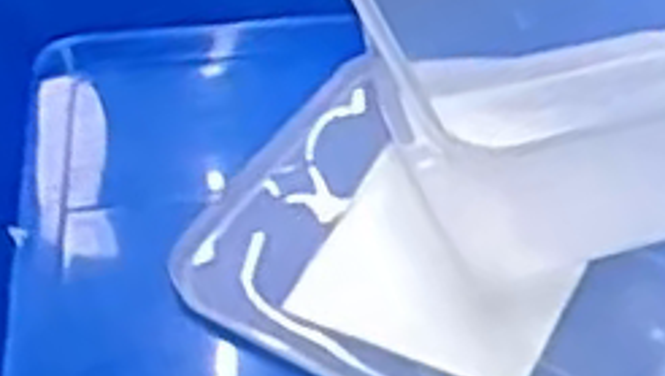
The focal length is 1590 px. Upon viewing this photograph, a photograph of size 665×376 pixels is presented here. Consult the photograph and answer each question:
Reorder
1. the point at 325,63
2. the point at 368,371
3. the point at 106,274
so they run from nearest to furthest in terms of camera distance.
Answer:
the point at 368,371 < the point at 106,274 < the point at 325,63

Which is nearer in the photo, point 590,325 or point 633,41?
point 590,325

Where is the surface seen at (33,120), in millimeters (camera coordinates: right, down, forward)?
(-92, -21, 495)

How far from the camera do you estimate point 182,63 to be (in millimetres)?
510

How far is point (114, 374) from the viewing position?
433 millimetres

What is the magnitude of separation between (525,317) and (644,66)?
10.3 cm

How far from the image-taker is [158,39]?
51.1 cm

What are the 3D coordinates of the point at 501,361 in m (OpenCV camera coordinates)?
(0.045, 0.046, 0.419)

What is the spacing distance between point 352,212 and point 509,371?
2.68 inches

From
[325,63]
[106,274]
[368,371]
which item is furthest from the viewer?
[325,63]

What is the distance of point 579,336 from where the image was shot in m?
0.422

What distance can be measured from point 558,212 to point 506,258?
2.0 centimetres

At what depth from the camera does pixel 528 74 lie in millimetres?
484

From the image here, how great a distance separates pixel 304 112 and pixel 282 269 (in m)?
0.062

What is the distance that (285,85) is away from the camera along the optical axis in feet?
1.647

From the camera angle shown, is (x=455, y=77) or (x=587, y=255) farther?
(x=455, y=77)

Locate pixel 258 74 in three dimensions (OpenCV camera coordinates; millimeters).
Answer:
(-24, -36, 507)

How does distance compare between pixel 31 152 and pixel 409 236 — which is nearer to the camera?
pixel 409 236

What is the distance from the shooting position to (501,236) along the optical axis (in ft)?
1.433

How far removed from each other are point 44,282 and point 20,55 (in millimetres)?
85

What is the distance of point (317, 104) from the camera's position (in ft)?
1.595

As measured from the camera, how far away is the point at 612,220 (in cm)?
43.2
